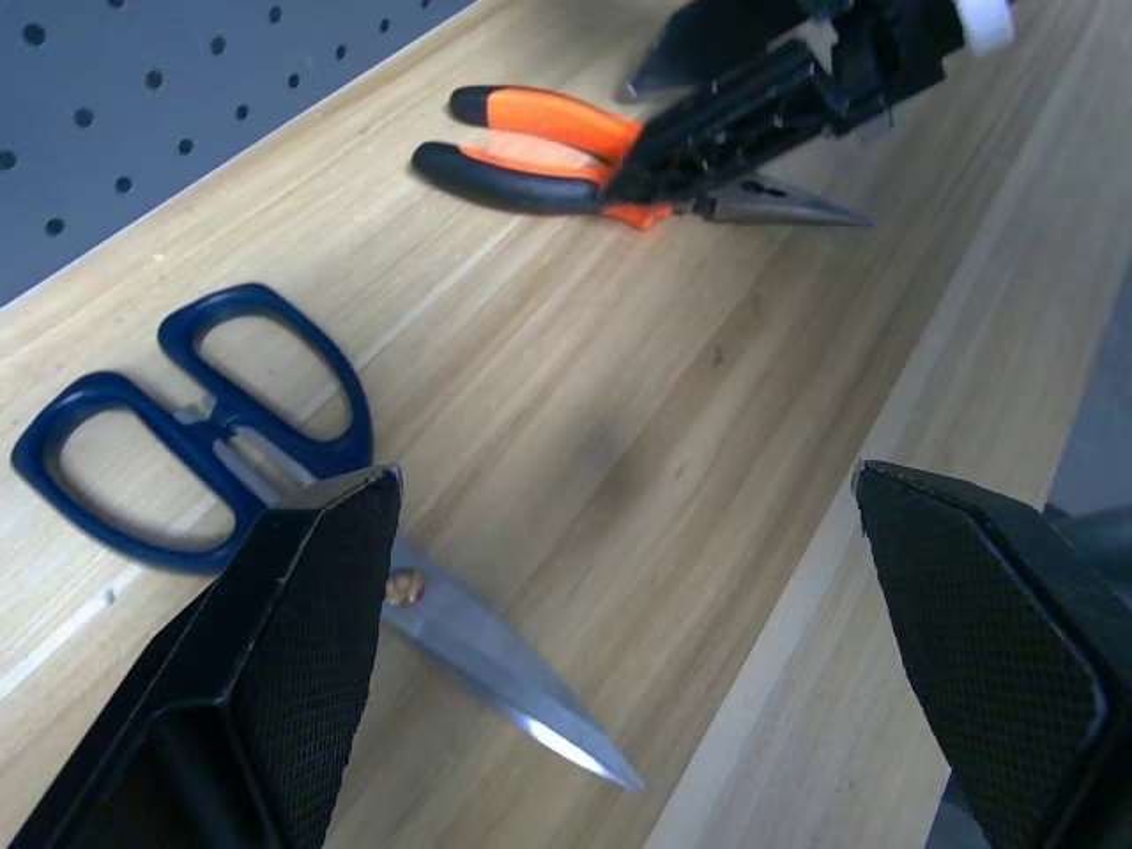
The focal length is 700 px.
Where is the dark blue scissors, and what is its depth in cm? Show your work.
Location: (198, 437)
Endpoints: (77, 525), (333, 344)
Size in pixels = √((333 − 77)² + (525 − 344)²) = 314 px
True size ≈ 8.0 cm
Distance = focal length × true size / size in pixels = 700 × 8.0 / 314 = 17.8 cm
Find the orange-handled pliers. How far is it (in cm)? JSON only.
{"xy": [489, 177], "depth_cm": 24.1}
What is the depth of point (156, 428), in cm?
18.5
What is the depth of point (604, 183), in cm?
24.1
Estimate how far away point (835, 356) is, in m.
0.230
